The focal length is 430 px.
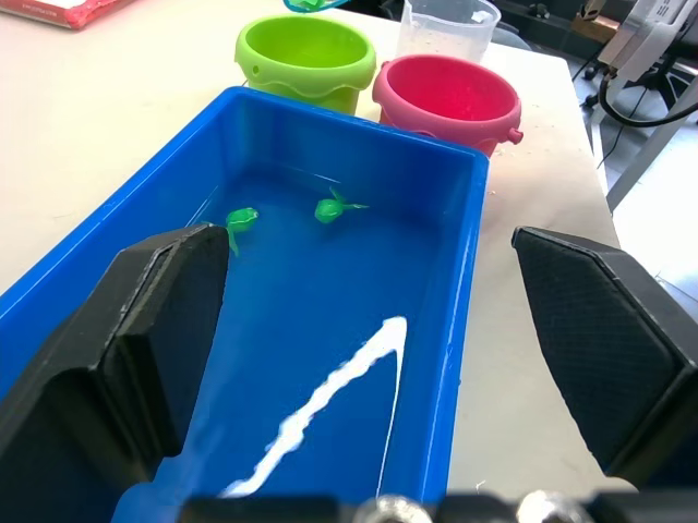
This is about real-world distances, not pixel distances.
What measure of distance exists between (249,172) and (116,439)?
11.23 inches

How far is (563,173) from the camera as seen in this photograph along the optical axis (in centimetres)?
42.8

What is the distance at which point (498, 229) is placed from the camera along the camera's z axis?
1.141 ft

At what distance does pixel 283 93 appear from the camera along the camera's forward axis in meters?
0.313

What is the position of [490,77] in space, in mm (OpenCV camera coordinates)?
(117, -151, 348)

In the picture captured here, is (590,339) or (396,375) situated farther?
(396,375)

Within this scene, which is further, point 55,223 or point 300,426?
point 55,223

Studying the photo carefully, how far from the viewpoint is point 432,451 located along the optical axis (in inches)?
4.76

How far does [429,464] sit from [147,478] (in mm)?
78

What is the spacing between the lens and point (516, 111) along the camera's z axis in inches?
11.82

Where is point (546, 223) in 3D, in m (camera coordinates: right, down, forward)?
(0.171, -0.033, 0.366)

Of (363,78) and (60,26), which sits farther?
(60,26)

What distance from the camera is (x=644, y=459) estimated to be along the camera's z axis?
0.063 m

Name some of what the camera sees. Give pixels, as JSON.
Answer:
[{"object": "cup", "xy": [449, 27]}]

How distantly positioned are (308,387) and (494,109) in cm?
26.5

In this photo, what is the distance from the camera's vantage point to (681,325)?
59 mm

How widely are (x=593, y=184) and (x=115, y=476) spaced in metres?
0.465

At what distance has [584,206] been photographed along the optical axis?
0.391 metres
